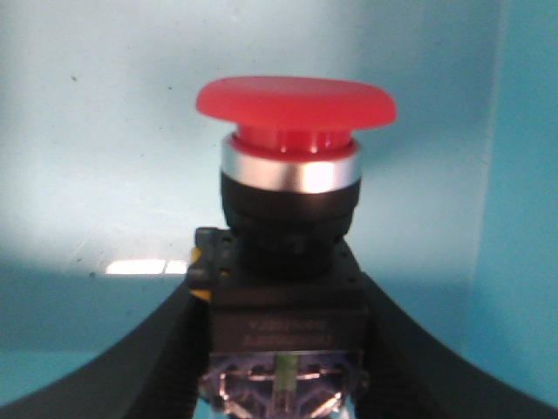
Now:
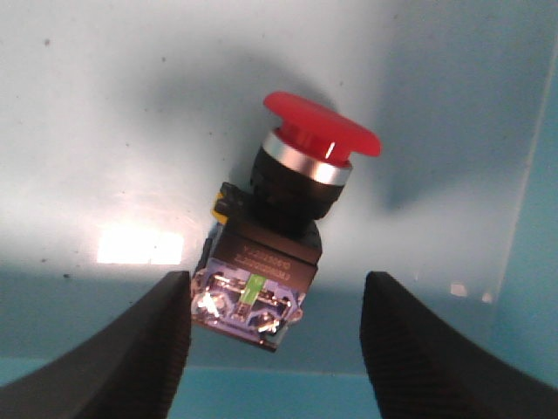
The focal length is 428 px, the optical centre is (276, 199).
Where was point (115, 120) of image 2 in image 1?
[131, 142]
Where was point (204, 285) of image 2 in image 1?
moved
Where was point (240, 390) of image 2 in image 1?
hidden
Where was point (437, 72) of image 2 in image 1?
[403, 90]
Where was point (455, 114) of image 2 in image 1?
[422, 126]
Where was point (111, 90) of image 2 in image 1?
[127, 116]
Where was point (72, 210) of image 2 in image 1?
[95, 221]
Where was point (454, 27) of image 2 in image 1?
[415, 53]
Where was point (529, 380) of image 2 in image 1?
on the gripper
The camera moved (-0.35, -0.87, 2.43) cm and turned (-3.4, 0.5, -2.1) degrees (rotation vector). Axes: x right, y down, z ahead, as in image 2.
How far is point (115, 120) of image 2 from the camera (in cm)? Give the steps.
Match in image 1: (131, 142)
Lens distortion: small
With the camera's turn undone = (131, 142) rotated by (3.4, -0.5, 2.1) degrees = (128, 110)
Disparity in x = 128 − 115 = 13 px
Pixels from centre = 128 − 276 = -148 px
Depth = (focal length × move right − pixels from centre × move ahead) / disparity = (428 × (-0.35) − (-148) × 2.43) / 13 = (-149.8 − (-359.64)) / 13 = 209.84 / 13 = 16.1 cm
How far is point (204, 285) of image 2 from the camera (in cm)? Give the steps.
Match in image 1: it moved, so can't triangulate
Estimated depth ≈ 13.3 cm
